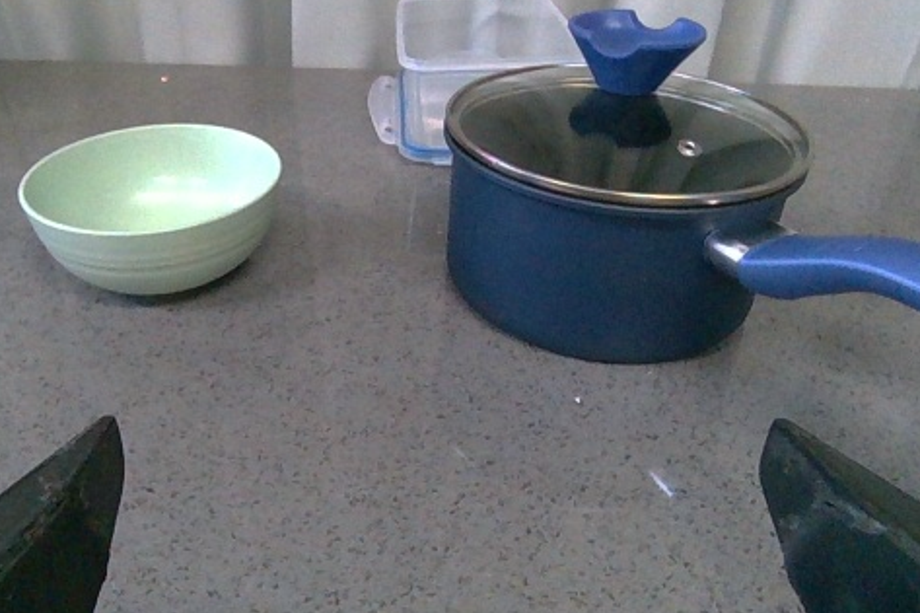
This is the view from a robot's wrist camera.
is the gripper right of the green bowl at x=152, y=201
yes
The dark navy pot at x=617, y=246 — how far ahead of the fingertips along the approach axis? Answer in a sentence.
For the fingertips to be even with the dark navy pot, the arm must advance 21 centimetres.
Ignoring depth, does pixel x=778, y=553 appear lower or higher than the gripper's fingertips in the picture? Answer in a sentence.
Pixel x=778, y=553 is lower in the picture.
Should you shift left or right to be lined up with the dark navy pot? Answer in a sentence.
Compared with the jaws, the dark navy pot is off to the right.
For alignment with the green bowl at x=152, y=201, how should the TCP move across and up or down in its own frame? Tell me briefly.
Move 14 centimetres to the left and 13 centimetres down.
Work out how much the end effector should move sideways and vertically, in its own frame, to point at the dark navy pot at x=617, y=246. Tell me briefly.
Move 10 centimetres to the right and 9 centimetres down.
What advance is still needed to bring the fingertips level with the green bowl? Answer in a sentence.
Along the tool axis, the green bowl sits beyond the tool tip by 35 centimetres.
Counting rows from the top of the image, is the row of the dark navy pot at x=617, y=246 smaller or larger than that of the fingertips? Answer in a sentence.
The row number is smaller for the dark navy pot at x=617, y=246.
